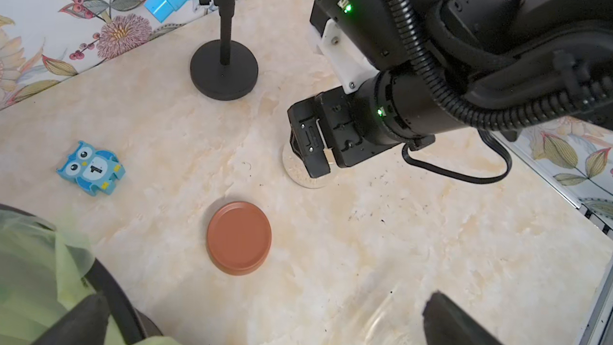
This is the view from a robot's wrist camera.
How far is the blue owl toy at pixel 90,169 laterally from where the fingertips are?
A: left 9 in
B: right 9 in
A
How far does the hand have to reach forward to get level with the blue owl toy at pixel 90,169?
A: 6 in
B: 36 in
C: 20 in
D: 11 in
D
